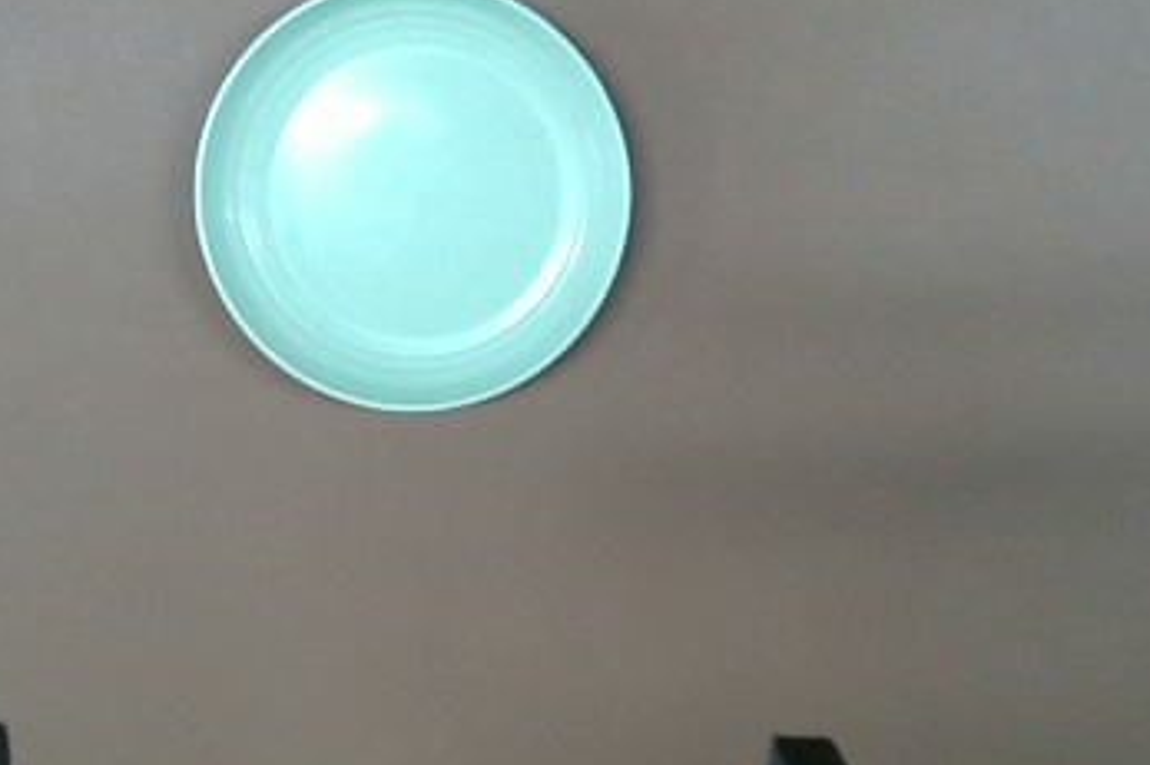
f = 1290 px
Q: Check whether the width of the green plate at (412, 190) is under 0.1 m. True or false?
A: false
